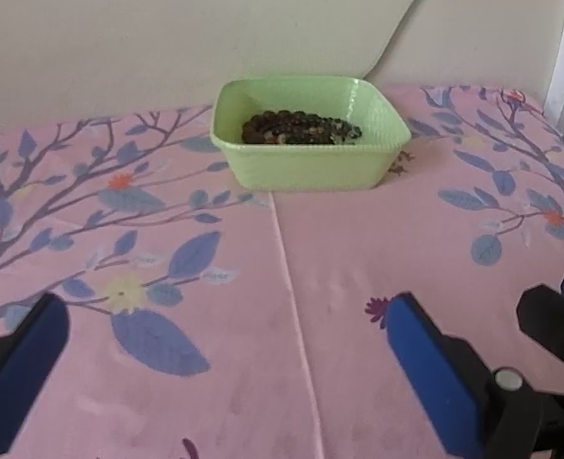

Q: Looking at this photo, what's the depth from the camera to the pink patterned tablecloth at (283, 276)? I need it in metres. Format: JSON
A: {"answer_m": 0.270}
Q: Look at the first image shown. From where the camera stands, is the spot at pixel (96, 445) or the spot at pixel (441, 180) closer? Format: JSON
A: {"answer": "spot at pixel (96, 445)"}
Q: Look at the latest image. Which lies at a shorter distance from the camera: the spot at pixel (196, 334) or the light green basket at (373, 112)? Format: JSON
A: {"answer": "spot at pixel (196, 334)"}
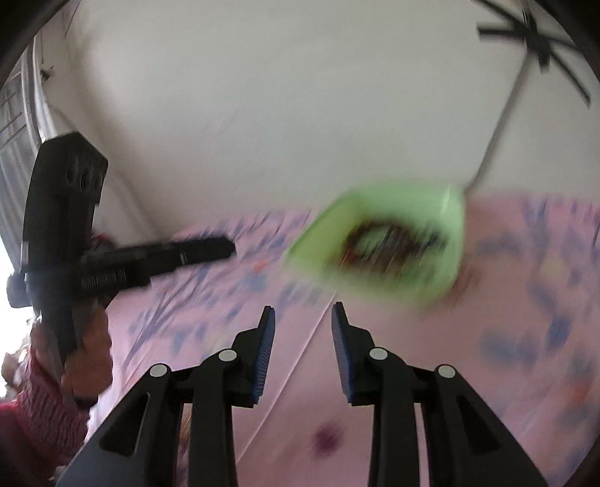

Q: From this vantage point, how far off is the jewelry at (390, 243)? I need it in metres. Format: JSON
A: {"answer_m": 0.261}
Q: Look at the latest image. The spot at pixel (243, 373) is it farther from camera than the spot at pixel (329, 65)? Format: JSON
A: {"answer": false}
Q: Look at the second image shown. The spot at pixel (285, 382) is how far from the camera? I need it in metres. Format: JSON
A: {"answer_m": 0.188}
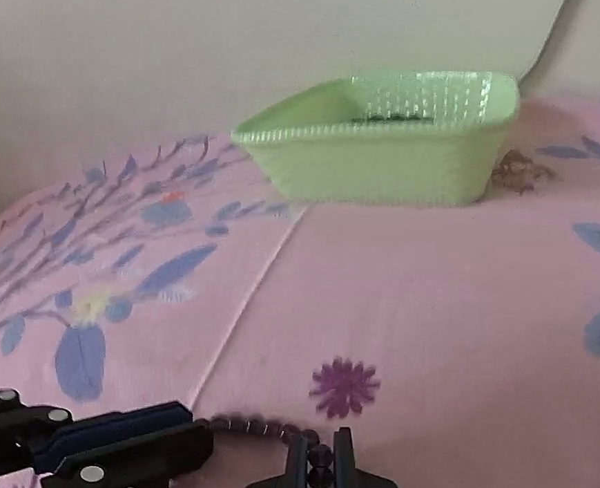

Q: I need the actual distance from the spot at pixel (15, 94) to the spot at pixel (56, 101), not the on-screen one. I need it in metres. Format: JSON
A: {"answer_m": 0.082}
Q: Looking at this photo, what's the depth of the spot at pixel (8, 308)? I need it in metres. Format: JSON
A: {"answer_m": 0.285}
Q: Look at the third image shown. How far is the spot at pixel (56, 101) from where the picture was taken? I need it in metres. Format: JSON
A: {"answer_m": 0.478}
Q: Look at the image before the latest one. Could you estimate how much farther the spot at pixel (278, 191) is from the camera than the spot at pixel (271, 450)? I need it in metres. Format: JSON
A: {"answer_m": 0.268}
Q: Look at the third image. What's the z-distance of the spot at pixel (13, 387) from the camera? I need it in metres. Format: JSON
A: {"answer_m": 0.199}
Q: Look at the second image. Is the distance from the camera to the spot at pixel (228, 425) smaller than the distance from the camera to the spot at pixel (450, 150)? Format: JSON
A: {"answer": true}
